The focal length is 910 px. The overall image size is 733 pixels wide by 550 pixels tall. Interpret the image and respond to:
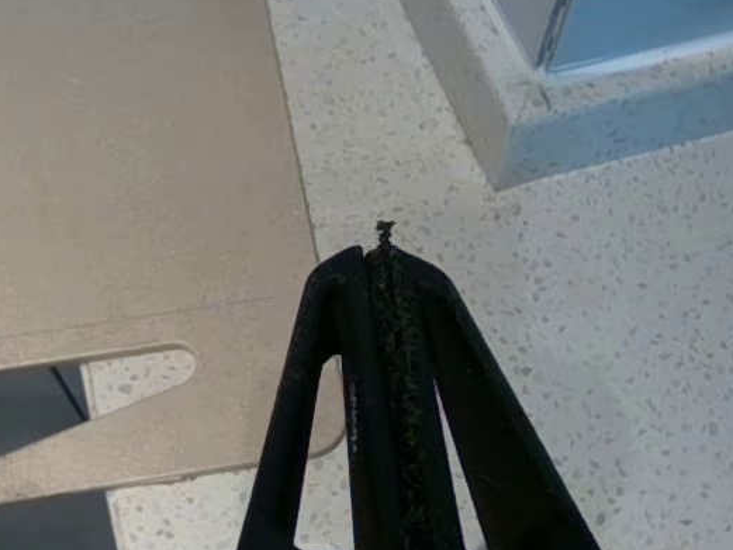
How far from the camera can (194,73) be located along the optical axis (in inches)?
15.44

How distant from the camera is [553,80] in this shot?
34.1 centimetres

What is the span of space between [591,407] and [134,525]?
0.539 ft

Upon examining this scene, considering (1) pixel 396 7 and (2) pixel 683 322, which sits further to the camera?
(1) pixel 396 7

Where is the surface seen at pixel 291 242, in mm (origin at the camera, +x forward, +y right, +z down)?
(352, -30, -12)

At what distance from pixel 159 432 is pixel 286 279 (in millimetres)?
75

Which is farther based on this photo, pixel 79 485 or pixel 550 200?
pixel 550 200

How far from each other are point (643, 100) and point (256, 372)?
0.577 feet

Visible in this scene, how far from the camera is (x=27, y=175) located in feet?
1.187

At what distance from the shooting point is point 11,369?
1.052 feet

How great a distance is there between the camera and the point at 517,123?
0.337m

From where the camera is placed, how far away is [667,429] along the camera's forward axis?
32.5 centimetres

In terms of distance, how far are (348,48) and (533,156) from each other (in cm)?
10.2

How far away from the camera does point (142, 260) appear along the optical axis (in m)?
0.344

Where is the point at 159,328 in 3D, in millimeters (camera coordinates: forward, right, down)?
(331, -77, 20)

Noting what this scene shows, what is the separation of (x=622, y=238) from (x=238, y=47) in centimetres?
18.2

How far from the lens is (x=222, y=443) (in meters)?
0.310

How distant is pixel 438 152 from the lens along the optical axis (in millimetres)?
380

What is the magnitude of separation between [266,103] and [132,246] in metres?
0.087

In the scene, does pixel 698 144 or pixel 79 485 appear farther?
pixel 698 144

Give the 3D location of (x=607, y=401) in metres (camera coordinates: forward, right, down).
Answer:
(0.328, 0.085, 0.045)
